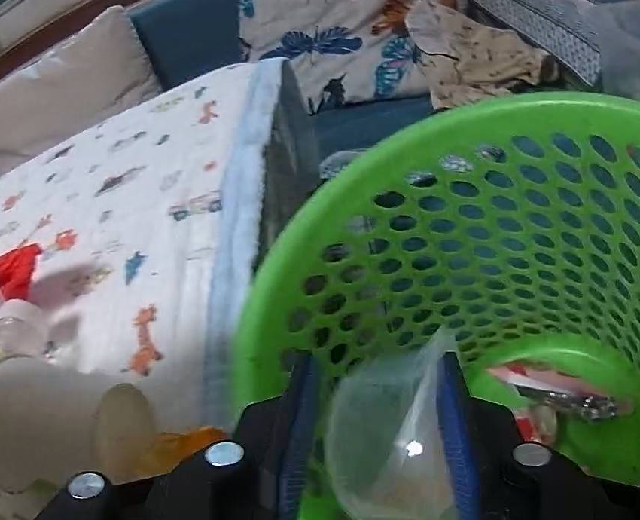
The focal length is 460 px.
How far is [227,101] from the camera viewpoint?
18.37 inches

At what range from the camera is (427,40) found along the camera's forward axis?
929mm

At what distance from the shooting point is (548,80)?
828 millimetres

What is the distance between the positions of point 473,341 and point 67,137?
1165mm

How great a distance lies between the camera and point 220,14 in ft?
3.593

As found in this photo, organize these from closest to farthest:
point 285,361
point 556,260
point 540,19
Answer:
point 285,361 → point 556,260 → point 540,19

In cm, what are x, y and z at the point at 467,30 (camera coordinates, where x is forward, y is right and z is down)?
(92.7, 32.4, -52.4)

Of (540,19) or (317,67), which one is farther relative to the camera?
(317,67)

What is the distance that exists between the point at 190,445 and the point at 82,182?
0.378m

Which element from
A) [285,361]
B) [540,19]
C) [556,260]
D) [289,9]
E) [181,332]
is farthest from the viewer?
[289,9]

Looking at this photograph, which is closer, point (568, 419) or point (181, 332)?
point (181, 332)

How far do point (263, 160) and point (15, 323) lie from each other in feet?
0.726

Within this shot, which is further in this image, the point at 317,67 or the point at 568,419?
the point at 317,67

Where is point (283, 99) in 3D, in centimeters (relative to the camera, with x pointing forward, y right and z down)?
(47.5, -4.2, -17.0)

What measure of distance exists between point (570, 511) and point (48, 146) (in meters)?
1.354

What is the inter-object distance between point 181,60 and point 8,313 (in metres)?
1.090

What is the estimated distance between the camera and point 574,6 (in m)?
0.718

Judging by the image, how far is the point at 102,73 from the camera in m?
1.062

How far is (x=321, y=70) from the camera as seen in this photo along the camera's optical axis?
101.8cm

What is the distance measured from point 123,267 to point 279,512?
0.931 feet

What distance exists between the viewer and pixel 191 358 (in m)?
0.241

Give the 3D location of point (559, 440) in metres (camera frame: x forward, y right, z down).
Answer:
(0.305, 0.181, 0.142)

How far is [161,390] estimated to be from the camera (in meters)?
0.232
